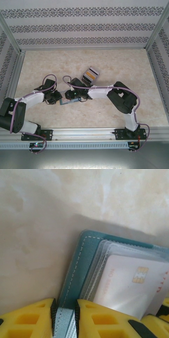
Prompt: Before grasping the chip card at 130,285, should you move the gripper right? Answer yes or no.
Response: Yes

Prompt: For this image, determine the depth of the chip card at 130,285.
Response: 9.9cm

